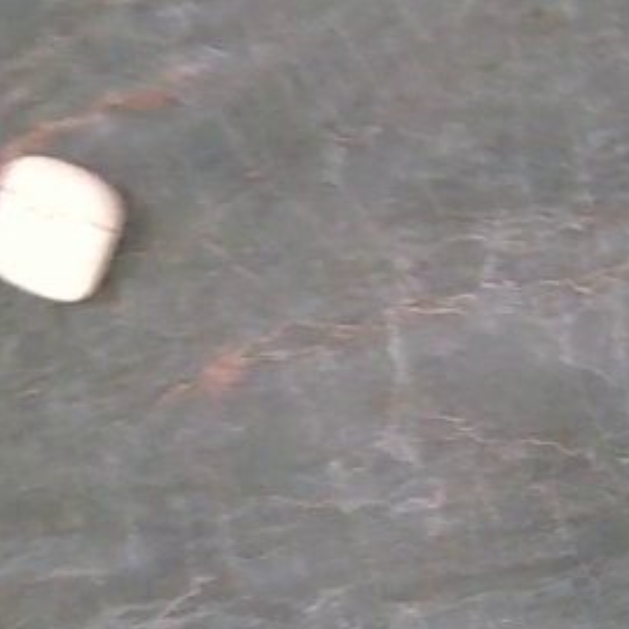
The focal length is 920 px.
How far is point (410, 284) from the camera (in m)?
0.295
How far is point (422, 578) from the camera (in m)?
0.295
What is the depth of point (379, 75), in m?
0.297
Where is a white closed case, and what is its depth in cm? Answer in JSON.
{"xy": [50, 227], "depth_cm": 30.5}
